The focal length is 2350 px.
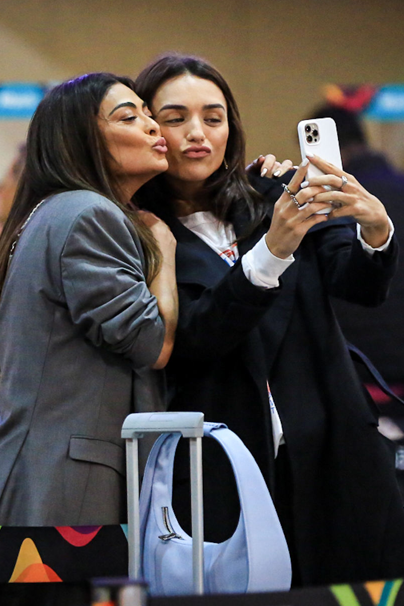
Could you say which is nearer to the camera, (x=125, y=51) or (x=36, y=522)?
(x=36, y=522)

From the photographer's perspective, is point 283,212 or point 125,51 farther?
point 125,51

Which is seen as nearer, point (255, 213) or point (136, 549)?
point (136, 549)

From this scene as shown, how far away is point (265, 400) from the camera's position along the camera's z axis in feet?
15.4

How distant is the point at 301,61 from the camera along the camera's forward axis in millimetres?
18371

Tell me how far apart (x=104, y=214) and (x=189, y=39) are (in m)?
13.6

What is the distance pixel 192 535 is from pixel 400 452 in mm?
3093

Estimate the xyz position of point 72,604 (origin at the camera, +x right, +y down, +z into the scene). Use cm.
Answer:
(-25, 59, 460)

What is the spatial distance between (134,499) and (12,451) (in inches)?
12.5

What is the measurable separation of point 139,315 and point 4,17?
43.9 ft

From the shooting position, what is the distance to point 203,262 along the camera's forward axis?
16.2 ft

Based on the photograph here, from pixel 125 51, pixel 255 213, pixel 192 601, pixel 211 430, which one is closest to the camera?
pixel 192 601

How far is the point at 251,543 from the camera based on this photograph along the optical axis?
4055 mm

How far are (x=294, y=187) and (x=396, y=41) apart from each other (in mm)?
14454

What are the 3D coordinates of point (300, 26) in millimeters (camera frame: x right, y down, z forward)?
(768, -2158, 18382)

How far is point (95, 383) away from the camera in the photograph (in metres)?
4.58

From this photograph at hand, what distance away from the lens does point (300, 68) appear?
18325 millimetres

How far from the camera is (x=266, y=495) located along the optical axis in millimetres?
4129

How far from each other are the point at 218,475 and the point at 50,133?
0.79 metres

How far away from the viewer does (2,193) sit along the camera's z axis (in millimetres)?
9111

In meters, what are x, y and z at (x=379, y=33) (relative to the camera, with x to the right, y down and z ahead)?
(1.41, -2.13, 18.62)

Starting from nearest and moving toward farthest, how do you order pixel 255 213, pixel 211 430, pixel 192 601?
pixel 192 601 < pixel 211 430 < pixel 255 213

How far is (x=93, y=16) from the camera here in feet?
58.6
